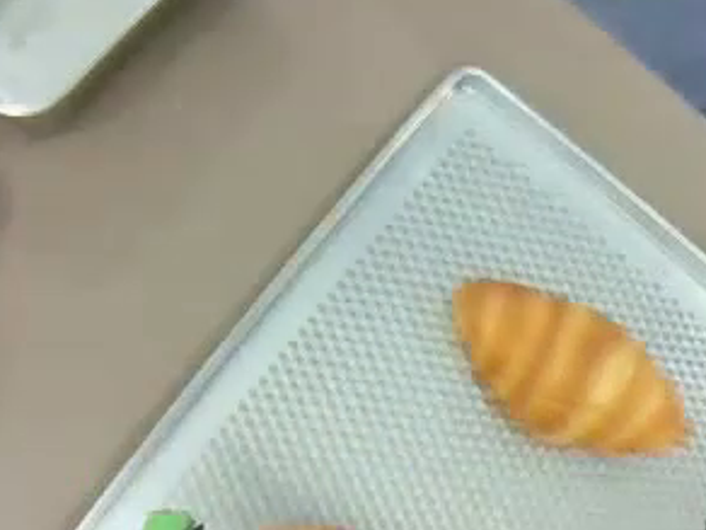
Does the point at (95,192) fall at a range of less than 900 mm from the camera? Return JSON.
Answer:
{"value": true}
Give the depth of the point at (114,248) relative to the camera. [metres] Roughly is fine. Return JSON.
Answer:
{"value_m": 0.45}
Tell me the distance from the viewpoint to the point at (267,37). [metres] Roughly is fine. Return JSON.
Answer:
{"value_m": 0.48}
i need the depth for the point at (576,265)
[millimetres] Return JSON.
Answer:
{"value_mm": 479}
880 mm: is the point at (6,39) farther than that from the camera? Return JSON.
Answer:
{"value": false}
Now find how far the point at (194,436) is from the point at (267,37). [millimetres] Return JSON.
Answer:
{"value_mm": 221}
